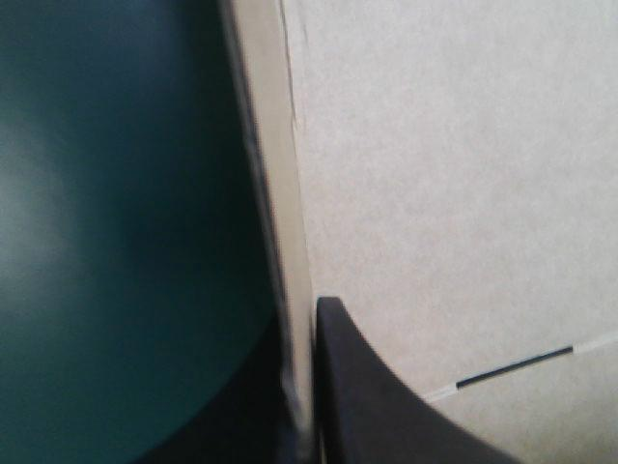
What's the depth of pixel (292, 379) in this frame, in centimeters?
Estimated at 8.2 cm.
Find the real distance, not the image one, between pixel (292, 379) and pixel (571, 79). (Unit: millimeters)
About 172 mm.
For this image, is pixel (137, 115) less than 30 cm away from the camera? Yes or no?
yes
